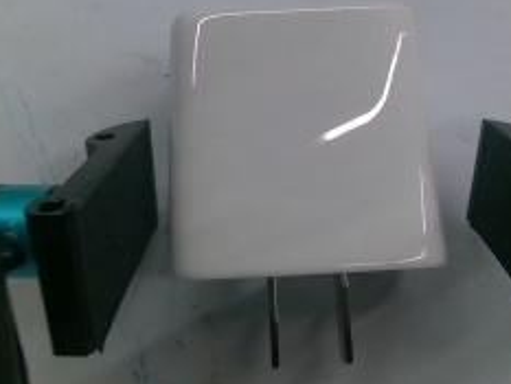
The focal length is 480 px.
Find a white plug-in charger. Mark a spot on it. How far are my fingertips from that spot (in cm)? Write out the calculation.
Where the fingertips would meet: at (314, 155), depth ≈ 11.2 cm
White plug-in charger: at (305, 196), depth ≈ 8.1 cm
Forward = object depth − fingertip depth = 8.1 − 11.2 = -3.1 cm
Right of the fingertips ≈ -0.4 cm
Down from the fingertips ≈ 0.6 cm
Straight-line distance = √(forward² + right² + down²) = √((-3.1)² + (-0.4)² + 0.6²) = 3.2 cm
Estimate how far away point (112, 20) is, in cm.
11.6
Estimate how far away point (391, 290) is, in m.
0.101
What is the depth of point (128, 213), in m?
0.079
